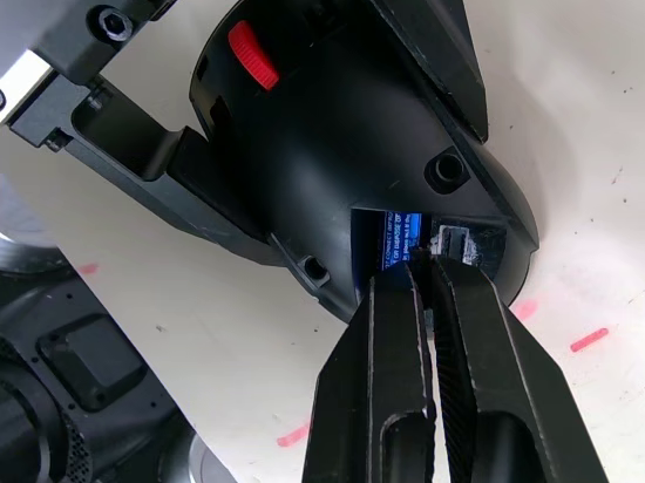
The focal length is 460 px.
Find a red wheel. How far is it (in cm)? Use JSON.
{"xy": [252, 55], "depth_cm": 10.7}
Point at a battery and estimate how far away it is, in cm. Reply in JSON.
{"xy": [386, 238], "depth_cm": 11.1}
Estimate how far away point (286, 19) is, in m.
0.107
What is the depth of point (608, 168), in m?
0.119
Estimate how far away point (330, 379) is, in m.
0.066
